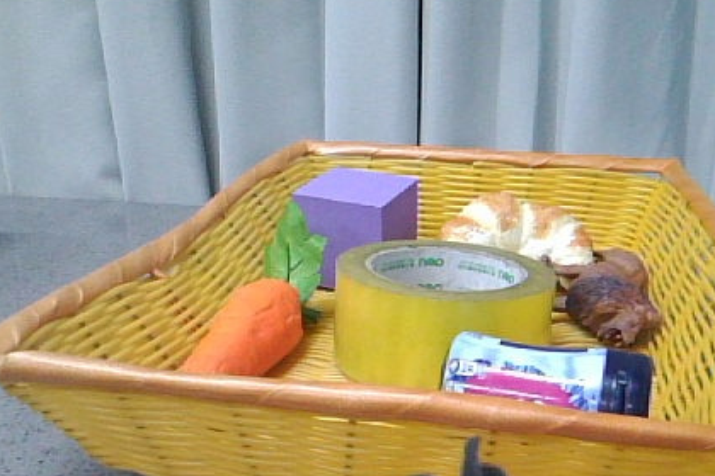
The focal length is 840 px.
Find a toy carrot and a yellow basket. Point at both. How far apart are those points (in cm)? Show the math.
Toy carrot: at (254, 328), depth ≈ 39.3 cm
Yellow basket: at (50, 362), depth ≈ 26.9 cm
Offset across the image ≈ 3.8 cm
Depth offset = 39.3 − 26.9 = 12.4 cm
Distance = √(offset across the image² + depth offset²) = √(3.8² + 12.4²) = 13.0 cm
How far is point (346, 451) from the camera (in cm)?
27.5
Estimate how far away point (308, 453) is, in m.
0.279
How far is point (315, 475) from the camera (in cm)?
28.8
